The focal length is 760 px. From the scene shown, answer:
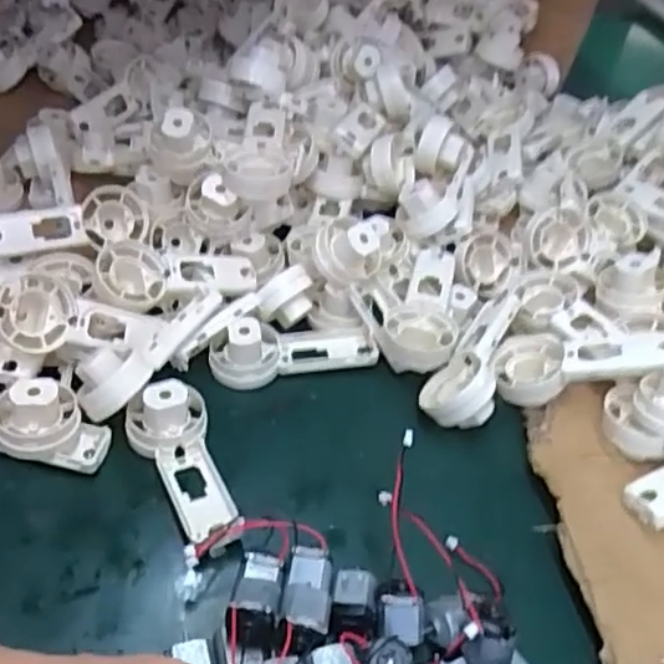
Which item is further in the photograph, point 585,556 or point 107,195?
point 107,195

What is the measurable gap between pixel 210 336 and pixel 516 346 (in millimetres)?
171

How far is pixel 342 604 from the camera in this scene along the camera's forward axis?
12.28 inches

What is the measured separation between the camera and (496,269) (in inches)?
19.42

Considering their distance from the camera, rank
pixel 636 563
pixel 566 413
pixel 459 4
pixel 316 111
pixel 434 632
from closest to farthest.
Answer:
pixel 434 632
pixel 636 563
pixel 566 413
pixel 316 111
pixel 459 4

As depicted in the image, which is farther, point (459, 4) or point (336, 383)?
point (459, 4)

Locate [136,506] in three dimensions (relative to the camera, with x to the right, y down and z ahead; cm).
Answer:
(-9.2, 8.2, 35.4)

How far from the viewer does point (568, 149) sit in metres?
0.585

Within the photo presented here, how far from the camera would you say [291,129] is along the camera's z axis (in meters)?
0.485

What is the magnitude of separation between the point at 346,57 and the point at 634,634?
0.403 metres

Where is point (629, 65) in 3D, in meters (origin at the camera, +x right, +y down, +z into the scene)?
(0.424, -0.382, 1.091)

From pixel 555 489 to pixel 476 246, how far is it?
173mm

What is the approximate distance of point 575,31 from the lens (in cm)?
67.8

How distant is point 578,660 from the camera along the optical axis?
31.7 cm

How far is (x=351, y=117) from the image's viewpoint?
19.35 inches

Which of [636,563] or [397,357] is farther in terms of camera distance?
[397,357]

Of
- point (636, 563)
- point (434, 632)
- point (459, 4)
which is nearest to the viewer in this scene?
point (434, 632)

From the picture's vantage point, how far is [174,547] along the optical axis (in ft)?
1.119

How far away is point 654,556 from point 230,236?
278 mm

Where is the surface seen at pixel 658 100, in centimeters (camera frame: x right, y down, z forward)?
(24.9, -17.8, 58.6)

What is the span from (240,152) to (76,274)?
119mm

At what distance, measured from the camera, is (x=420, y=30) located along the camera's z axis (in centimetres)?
66.0

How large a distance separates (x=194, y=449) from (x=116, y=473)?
0.127ft
